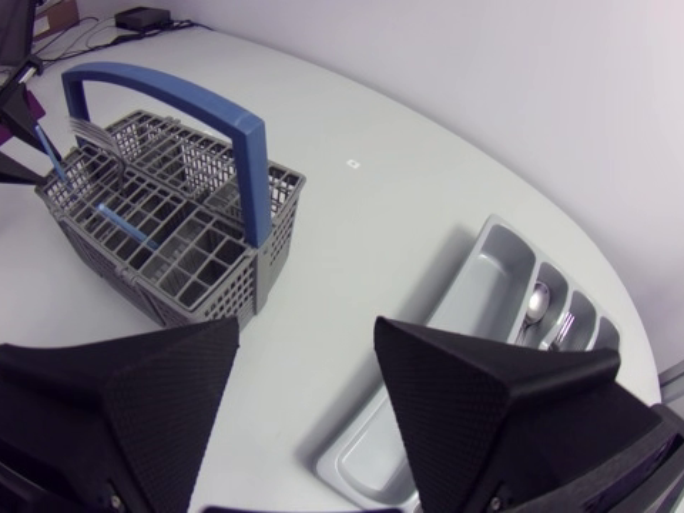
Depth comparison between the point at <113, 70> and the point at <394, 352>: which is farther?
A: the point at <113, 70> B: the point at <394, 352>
A

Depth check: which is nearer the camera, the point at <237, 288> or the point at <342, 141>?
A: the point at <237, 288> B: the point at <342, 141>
A

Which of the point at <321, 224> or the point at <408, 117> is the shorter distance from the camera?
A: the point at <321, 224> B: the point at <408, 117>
A

